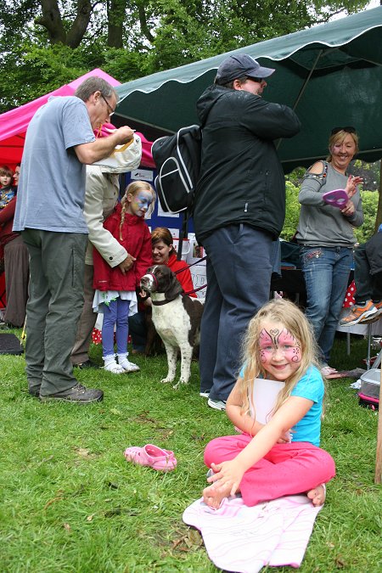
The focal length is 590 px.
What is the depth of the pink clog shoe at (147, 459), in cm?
290.0
